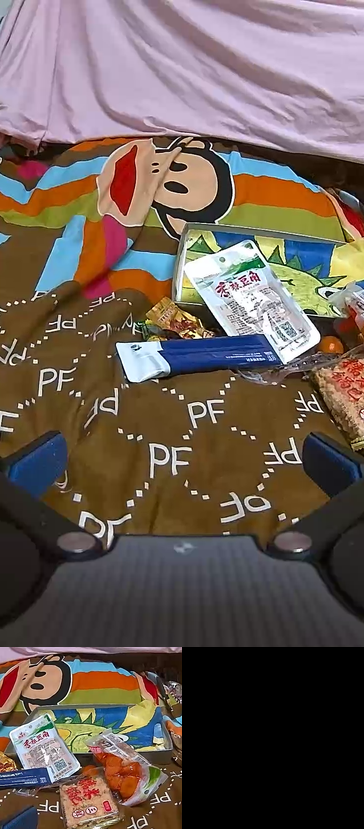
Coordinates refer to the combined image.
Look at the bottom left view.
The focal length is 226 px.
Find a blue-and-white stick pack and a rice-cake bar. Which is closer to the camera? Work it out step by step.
Blue-and-white stick pack: pixel (5, 781), depth ~ 35.2 cm
Rice-cake bar: pixel (88, 800), depth ~ 31.4 cm
Comparison: 31.4 < 35.2
Closer to the camera: rice-cake bar
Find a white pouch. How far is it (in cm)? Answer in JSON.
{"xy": [44, 747], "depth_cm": 43.2}
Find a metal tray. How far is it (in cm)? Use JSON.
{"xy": [163, 752], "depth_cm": 43.0}
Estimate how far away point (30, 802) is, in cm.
31.7
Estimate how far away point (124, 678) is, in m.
0.77
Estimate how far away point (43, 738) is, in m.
0.44
